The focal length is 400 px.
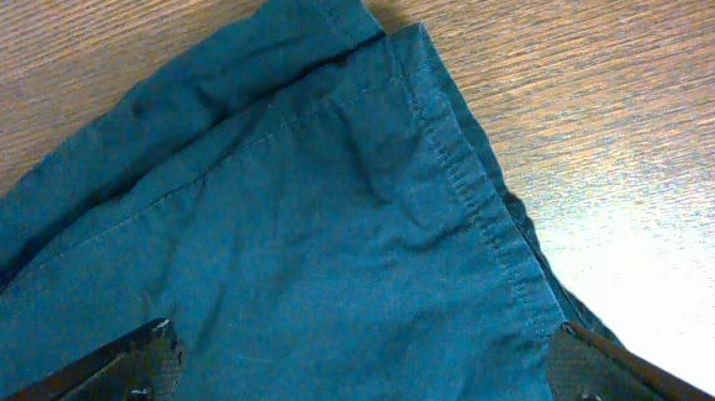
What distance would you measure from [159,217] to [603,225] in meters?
0.193

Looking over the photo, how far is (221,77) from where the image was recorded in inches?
6.48

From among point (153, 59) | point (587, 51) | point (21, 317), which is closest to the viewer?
point (587, 51)

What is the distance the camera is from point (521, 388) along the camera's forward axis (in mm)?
173

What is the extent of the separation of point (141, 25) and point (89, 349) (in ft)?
0.525

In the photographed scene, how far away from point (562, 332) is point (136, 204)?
6.78 inches

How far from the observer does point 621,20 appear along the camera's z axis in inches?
6.04

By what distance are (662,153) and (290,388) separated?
7.61 inches

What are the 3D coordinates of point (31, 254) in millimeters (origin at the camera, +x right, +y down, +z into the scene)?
(-157, 26, 195)

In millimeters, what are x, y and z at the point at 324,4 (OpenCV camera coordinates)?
(-13, -78, 158)

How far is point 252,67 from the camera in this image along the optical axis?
0.534 ft

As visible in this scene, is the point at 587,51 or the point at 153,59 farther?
the point at 153,59

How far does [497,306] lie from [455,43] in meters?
0.112

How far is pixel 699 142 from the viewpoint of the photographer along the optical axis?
0.158m

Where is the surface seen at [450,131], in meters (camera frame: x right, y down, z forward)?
(0.037, -0.028, 0.159)

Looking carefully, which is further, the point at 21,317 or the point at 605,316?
the point at 21,317

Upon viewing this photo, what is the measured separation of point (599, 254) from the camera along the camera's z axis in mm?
172

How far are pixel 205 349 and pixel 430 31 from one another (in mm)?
178

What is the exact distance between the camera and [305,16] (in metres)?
0.157

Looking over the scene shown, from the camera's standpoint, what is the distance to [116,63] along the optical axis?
183 mm

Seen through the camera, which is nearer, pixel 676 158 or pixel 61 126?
pixel 676 158

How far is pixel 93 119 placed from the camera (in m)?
0.188

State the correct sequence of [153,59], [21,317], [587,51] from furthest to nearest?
[21,317] → [153,59] → [587,51]
